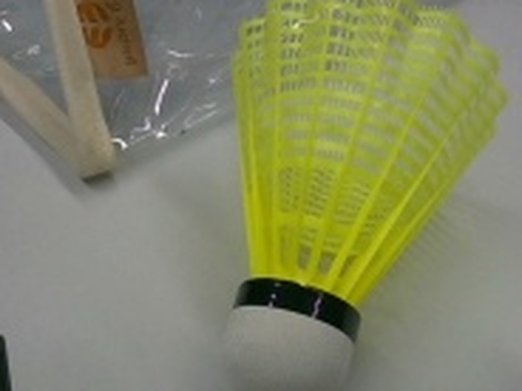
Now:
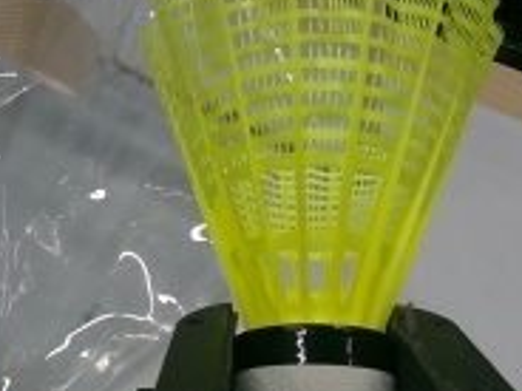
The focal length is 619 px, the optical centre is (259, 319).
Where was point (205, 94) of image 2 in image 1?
moved
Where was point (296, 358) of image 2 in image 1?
moved
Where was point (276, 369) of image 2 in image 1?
moved
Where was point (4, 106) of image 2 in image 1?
out of view
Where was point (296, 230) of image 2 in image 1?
moved
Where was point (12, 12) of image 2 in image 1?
out of view
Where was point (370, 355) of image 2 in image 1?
on the gripper
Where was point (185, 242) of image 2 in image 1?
out of view
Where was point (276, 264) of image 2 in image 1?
moved
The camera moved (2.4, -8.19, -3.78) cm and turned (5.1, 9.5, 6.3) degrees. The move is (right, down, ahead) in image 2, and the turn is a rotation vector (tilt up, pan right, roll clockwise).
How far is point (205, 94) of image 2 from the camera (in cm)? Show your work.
In image 1: it moved, so can't triangulate
Estimated depth ~ 8.0 cm
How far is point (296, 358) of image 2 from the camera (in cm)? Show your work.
In image 1: it moved, so can't triangulate
Estimated depth ~ 8.1 cm
